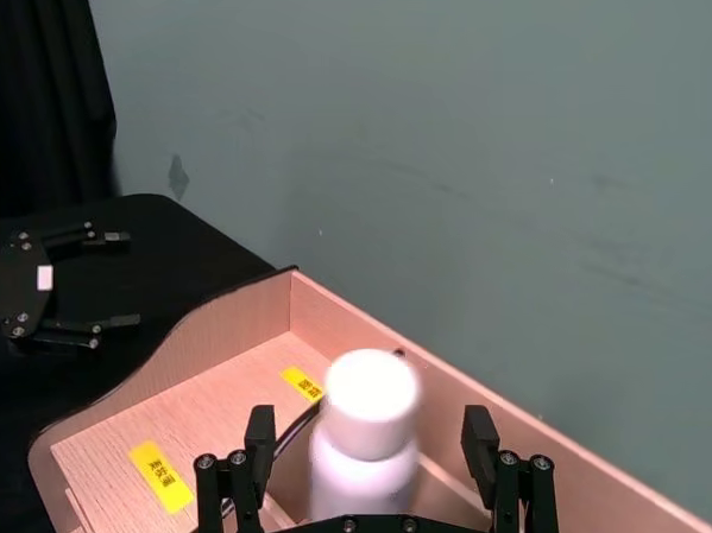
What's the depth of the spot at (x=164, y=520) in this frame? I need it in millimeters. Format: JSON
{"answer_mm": 224}
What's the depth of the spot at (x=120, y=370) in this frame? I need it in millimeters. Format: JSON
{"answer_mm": 422}
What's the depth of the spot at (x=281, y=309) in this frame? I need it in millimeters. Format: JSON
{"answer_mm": 346}
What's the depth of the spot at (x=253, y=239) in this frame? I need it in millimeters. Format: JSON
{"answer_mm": 645}
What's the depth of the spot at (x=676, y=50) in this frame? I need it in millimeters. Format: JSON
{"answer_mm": 268}
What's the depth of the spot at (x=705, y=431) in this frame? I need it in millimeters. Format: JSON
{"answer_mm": 318}
